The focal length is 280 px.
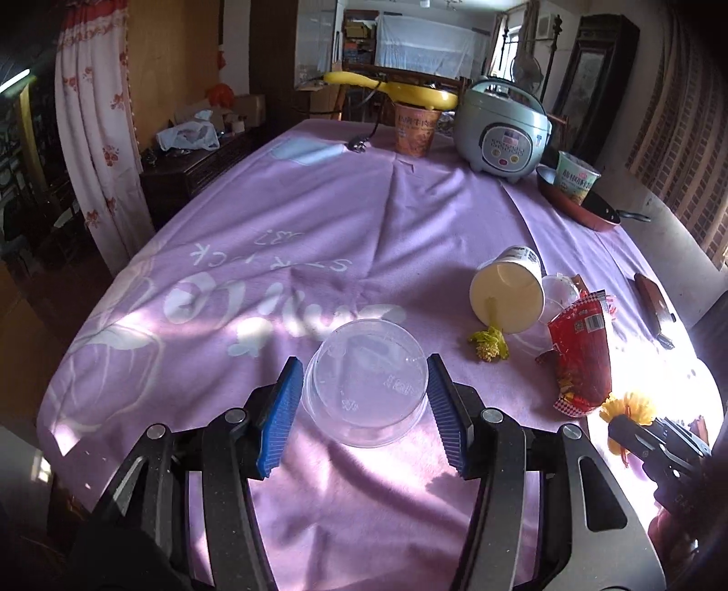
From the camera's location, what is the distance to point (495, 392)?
0.667 feet

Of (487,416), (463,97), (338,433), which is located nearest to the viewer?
(487,416)

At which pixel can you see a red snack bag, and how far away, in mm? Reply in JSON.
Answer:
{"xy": [580, 359], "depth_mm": 188}

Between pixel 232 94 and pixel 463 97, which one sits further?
pixel 232 94

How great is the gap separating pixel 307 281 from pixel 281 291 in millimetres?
26

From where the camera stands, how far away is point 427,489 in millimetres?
149

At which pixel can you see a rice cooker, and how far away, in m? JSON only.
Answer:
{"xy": [501, 132], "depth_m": 0.433}

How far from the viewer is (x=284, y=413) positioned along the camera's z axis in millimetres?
90

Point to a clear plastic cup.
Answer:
(366, 400)

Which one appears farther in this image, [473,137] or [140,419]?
[473,137]

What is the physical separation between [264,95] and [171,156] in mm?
973

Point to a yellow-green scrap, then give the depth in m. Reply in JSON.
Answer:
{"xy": [489, 346], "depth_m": 0.219}

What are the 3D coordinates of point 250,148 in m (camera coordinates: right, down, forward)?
(-0.873, -1.089, 1.816)

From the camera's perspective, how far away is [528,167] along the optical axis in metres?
0.48

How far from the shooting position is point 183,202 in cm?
136.2

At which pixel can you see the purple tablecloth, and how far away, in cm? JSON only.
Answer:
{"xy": [319, 218], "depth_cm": 34.1}

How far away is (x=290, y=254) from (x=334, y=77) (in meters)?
0.41

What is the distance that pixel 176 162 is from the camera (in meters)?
1.28

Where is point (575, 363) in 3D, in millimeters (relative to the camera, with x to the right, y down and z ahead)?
(186, 65, 191)

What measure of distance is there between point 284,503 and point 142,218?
6.288ft

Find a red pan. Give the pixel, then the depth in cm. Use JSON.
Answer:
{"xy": [577, 210], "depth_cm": 43.9}

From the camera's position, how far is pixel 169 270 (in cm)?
25.0

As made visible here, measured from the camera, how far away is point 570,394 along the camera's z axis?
0.597 ft
